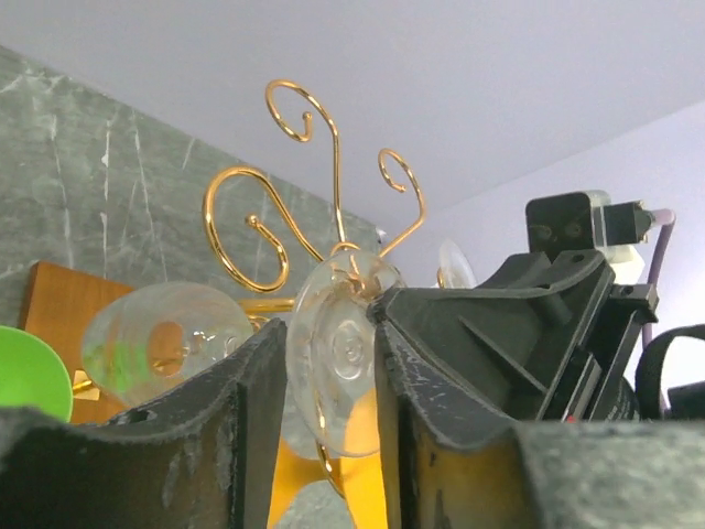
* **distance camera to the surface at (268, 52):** 55.9 cm
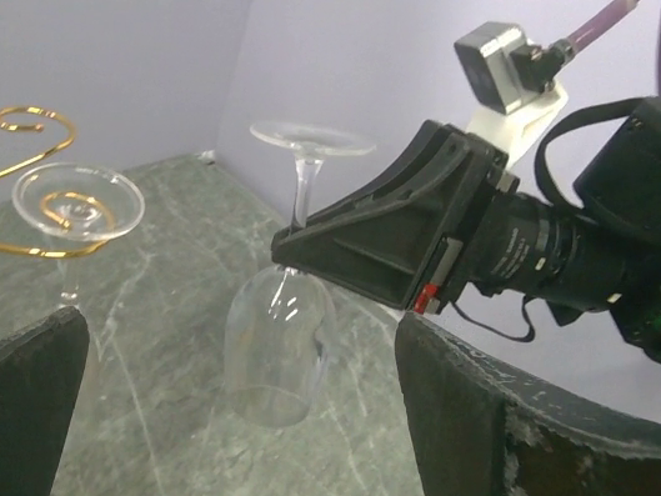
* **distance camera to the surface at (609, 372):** 75.6 cm
